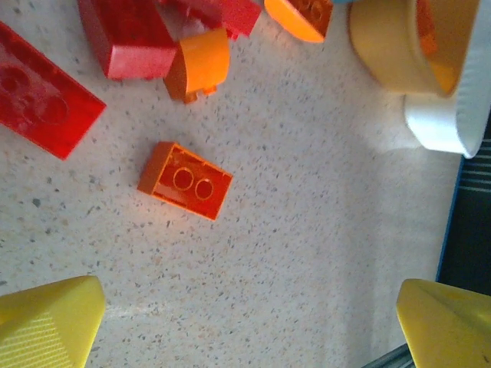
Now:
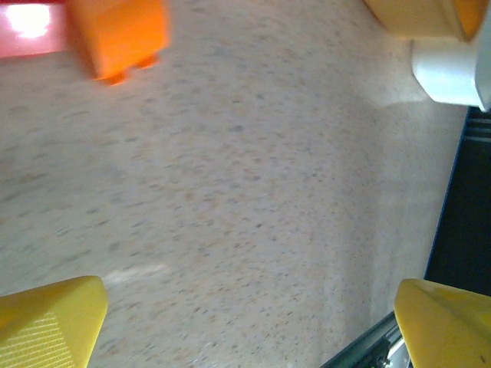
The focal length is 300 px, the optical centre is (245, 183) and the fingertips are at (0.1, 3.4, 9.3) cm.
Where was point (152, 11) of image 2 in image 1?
[222, 54]
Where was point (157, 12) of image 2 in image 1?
[225, 55]
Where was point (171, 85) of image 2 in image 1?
[221, 109]
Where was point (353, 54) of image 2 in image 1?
[354, 102]
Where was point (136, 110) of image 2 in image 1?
[198, 124]
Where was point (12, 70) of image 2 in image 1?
[132, 87]
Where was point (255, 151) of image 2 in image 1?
[276, 167]
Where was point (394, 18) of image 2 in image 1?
[387, 77]
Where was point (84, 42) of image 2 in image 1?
[175, 71]
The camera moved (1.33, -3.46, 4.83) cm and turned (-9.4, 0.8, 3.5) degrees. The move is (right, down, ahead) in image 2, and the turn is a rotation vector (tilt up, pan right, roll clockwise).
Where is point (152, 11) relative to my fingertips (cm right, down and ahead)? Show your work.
In image 1: (222, 54)
Lens distortion: small
Without the rotation = (222, 54) rotated by (9.4, -0.8, -3.5) degrees = (205, -8)
Shift in x = 205 - 152 = 53 px
Pixels from centre = 205 - 245 = -40 px
Depth = (focal length * move right - pixels from centre * move ahead) / shift = (300 * 1.33 - (-40) * 4.83) / 53 = (399 - (-193.2)) / 53 = 592.2 / 53 = 11.2 cm
Right of the camera = (x - centre x) * depth / focal length = (152 - 245) * 11.2 / 300 = -3.5 cm
Down from the camera = (y - centre y) * depth / focal length = (11 - 183) * 11.2 / 300 = -6.4 cm
Offset = (right, down, depth) - fingertips = (-3.5, -6.4, 11.2) - (0.1, 3.4, 9.3) = (-3.6, -9.8, 1.9) cm
Is that point where the fingertips would close? no
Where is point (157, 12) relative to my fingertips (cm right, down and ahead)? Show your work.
In image 1: (225, 55)
Lens distortion: small
Without the rotation = (225, 55) rotated by (9.4, -0.8, -3.5) degrees = (209, -7)
Shift in x = 209 - 157 = 52 px
Pixels from centre = 209 - 245 = -36 px
Depth = (focal length * move right - pixels from centre * move ahead) / shift = (300 * 1.33 - (-36) * 4.83) / 52 = (399 - (-173.88)) / 52 = 572.88 / 52 = 11.0 cm
Right of the camera = (x - centre x) * depth / focal length = (157 - 245) * 11.0 / 300 = -3.2 cm
Down from the camera = (y - centre y) * depth / focal length = (12 - 183) * 11.0 / 300 = -6.3 cm
Offset = (right, down, depth) - fingertips = (-3.2, -6.3, 11.0) - (0.1, 3.4, 9.3) = (-3.3, -9.7, 1.7) cm
Is that point where the fingertips would close? no
